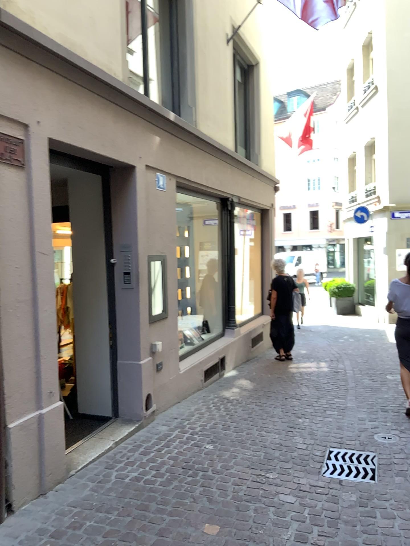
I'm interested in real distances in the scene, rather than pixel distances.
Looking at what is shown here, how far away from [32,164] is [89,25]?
1.37m

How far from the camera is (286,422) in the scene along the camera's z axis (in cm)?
428

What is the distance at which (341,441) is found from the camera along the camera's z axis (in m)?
3.86

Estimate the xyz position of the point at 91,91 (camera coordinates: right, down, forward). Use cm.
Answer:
(-85, -135, 343)

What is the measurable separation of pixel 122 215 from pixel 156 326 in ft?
3.74

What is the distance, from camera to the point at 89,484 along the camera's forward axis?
3.02m

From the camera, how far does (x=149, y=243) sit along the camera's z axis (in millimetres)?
4375

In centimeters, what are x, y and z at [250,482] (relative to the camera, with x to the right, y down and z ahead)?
(30, 142, 309)

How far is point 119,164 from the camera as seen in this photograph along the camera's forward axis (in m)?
3.91

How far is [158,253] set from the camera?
4.57m

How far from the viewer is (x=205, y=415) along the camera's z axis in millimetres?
4387

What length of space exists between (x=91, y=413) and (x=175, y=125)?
3025 mm

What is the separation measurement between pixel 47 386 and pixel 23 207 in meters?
1.15

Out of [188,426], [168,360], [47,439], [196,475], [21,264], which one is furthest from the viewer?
[168,360]

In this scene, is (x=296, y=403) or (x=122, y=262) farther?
(x=296, y=403)

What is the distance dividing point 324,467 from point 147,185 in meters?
2.83

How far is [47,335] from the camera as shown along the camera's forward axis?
2.97 meters

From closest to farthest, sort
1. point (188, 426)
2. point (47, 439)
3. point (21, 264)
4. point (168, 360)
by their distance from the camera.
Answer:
point (21, 264)
point (47, 439)
point (188, 426)
point (168, 360)

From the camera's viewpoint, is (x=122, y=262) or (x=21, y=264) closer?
(x=21, y=264)

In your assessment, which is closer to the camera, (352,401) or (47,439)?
(47,439)

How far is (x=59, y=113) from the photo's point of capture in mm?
3107

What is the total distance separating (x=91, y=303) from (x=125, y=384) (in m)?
0.85

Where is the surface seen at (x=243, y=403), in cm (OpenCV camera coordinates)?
(39, 138, 481)
